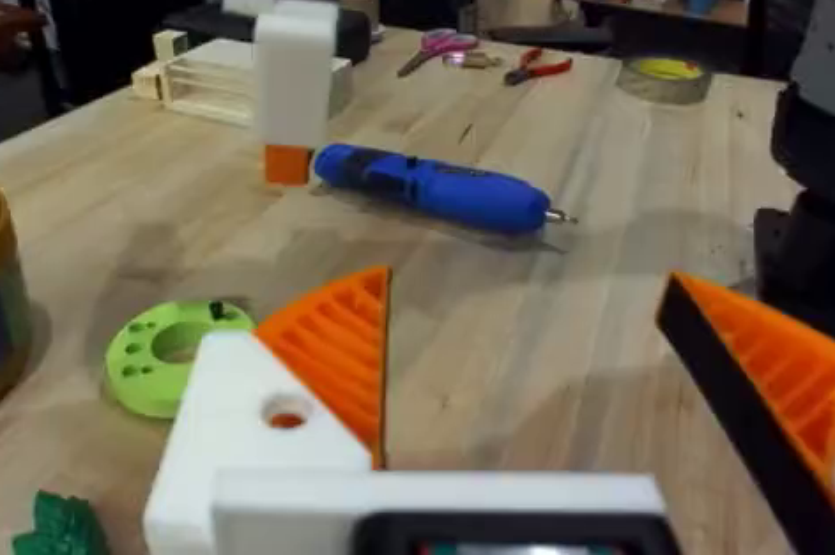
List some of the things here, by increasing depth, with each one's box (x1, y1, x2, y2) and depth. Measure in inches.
green plastic part: [104, 300, 255, 419]; 14.5 in
blue electric screwdriver: [315, 145, 577, 233]; 19.9 in
tape roll: [617, 57, 713, 104]; 30.6 in
red pliers: [504, 48, 573, 87]; 33.2 in
pink scissors: [398, 28, 479, 78]; 37.3 in

